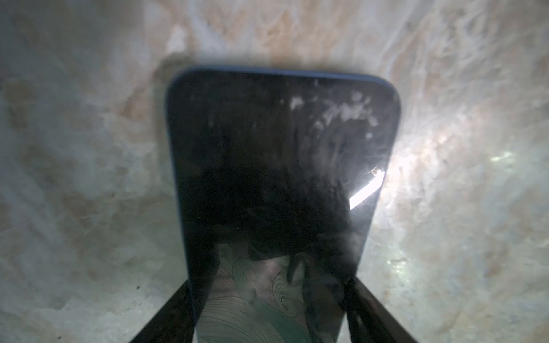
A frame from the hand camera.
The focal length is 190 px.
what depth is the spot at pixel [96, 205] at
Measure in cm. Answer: 8 cm
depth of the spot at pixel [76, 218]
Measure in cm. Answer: 8 cm
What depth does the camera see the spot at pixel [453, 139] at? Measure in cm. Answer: 7 cm
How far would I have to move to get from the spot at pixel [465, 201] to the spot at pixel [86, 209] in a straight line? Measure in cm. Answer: 16 cm
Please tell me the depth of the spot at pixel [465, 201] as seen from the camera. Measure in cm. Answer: 8 cm
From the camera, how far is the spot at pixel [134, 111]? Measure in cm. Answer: 7 cm
